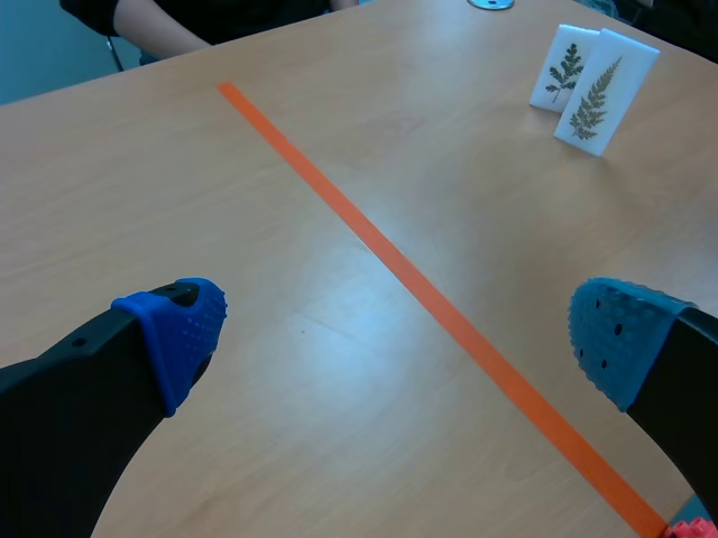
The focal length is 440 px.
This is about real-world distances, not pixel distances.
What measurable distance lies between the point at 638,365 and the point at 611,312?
1.2cm

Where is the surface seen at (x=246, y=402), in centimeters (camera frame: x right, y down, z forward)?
(-8.1, 8.7, 30.6)

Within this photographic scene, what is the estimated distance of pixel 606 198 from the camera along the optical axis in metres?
0.44

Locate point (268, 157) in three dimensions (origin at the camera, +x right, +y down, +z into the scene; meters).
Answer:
(-0.098, -0.126, 0.459)

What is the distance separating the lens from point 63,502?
0.221 feet

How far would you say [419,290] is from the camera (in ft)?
1.20

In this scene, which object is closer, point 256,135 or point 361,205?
point 361,205

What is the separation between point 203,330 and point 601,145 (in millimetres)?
501

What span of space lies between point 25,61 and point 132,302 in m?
1.08

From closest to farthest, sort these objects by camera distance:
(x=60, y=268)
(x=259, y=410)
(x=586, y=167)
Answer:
(x=259, y=410) < (x=60, y=268) < (x=586, y=167)

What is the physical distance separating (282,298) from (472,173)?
0.24 metres

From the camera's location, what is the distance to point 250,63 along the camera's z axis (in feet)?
1.86

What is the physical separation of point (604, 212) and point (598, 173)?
0.06 metres

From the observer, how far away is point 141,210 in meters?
0.41

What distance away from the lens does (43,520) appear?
0.06 m

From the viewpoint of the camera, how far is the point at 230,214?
40.9 cm

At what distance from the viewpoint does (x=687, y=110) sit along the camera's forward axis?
542mm

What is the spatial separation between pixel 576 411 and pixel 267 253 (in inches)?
10.64

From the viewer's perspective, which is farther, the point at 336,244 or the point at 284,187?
the point at 284,187

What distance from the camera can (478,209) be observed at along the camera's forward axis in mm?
425

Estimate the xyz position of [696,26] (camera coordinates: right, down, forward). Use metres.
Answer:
(0.572, -0.433, 0.752)

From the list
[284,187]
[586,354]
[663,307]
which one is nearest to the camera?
[663,307]

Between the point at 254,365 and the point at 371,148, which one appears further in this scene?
the point at 371,148
